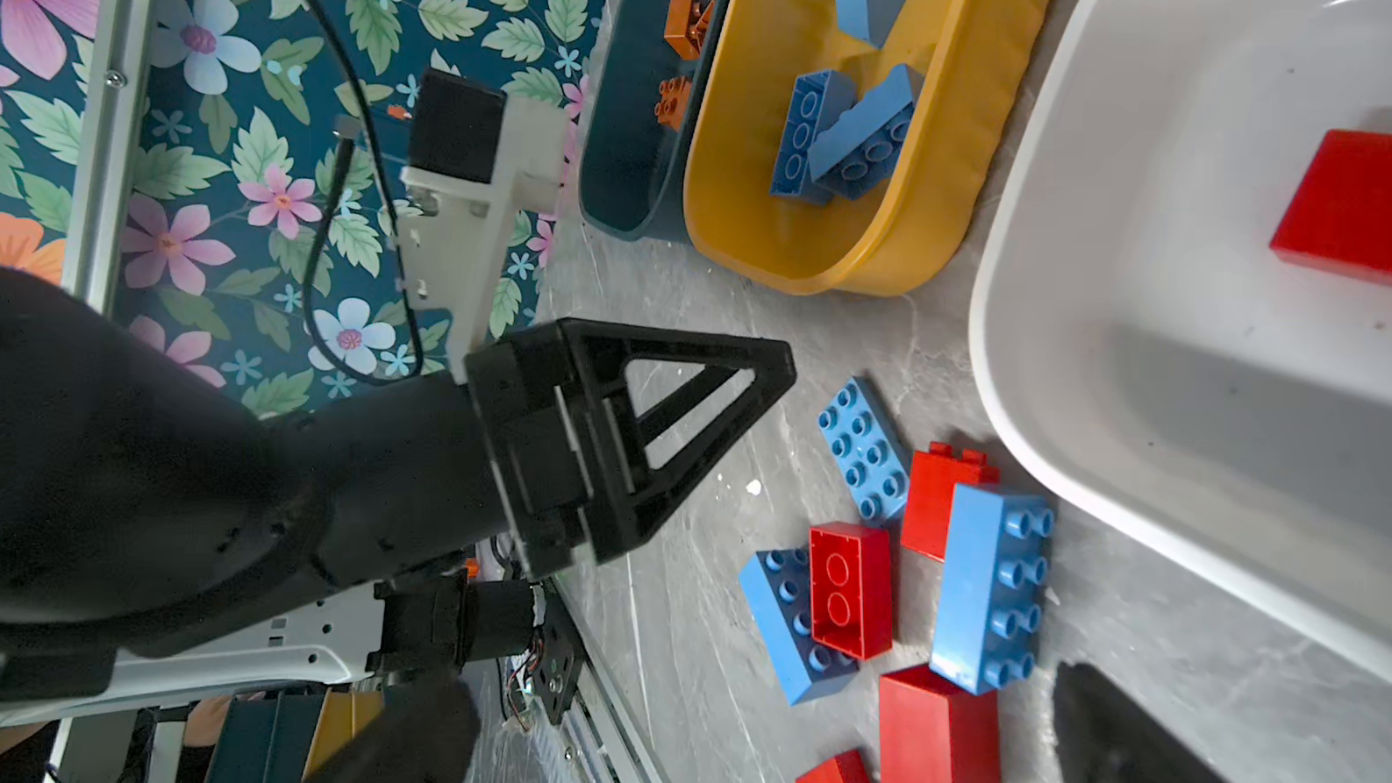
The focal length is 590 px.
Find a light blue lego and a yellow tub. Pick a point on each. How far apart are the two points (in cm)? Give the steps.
Light blue lego: at (1002, 523), depth ≈ 20.3 cm
Yellow tub: at (873, 245), depth ≈ 22.0 cm
Difference in the image plane ≈ 10.0 cm
Depth difference = 22.0 − 20.3 = 1.7 cm
Total distance = √(difference in the image plane² + depth difference²) = √(10.0² + 1.7²) = 10.1 cm
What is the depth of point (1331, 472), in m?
0.161
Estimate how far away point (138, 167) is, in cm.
59.5
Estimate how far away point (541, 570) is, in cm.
18.1
